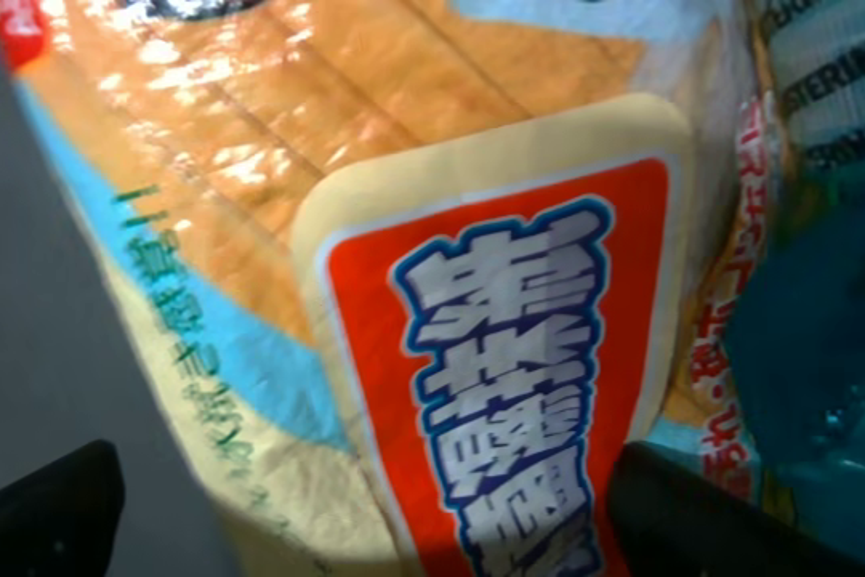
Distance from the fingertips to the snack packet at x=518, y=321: 4.5 cm.
